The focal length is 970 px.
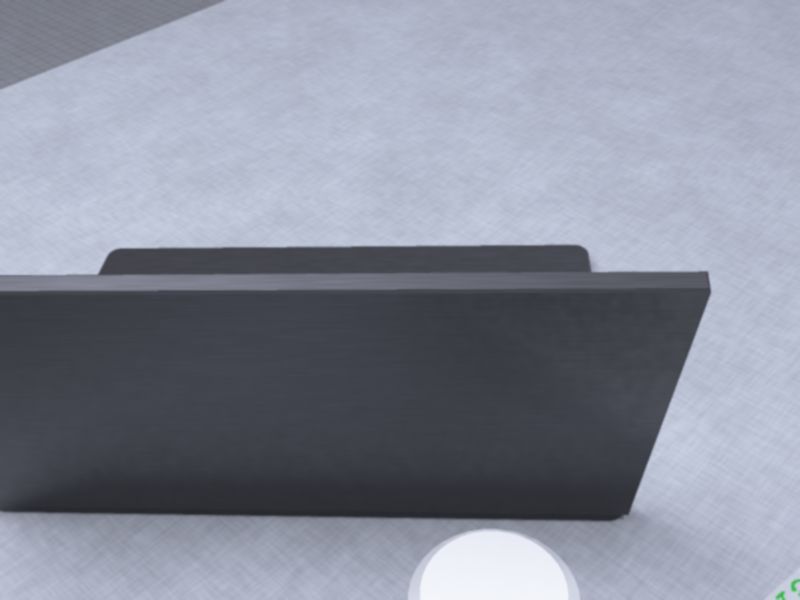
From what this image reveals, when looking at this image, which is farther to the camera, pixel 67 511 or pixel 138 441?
pixel 67 511

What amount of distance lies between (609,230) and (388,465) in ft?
1.01

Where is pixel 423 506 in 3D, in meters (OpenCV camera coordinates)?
(0.011, 0.101, 0.472)

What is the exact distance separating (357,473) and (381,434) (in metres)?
0.04

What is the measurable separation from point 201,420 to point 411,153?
41.4 centimetres

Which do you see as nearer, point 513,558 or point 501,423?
point 513,558

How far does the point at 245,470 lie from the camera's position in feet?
1.45

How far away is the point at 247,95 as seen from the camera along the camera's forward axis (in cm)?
86.1

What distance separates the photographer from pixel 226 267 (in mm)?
640

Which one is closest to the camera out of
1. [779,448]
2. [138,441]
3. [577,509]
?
[138,441]

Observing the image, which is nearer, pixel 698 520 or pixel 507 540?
pixel 507 540

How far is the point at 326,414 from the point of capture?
15.30 inches

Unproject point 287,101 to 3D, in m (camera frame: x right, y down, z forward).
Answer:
(-0.099, -0.174, 0.848)

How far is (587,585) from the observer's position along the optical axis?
1.477 feet

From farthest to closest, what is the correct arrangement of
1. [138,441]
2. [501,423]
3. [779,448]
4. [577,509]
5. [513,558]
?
[779,448], [577,509], [138,441], [501,423], [513,558]

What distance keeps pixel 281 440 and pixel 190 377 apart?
62 mm

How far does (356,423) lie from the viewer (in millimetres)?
395

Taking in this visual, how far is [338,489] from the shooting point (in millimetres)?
457

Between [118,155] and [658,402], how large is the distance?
0.56m

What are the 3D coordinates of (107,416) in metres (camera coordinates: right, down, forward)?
(-0.121, 0.048, 0.399)

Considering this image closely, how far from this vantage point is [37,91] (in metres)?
0.89

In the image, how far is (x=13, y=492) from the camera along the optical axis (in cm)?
47.8

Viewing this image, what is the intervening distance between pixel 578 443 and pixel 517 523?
0.09m
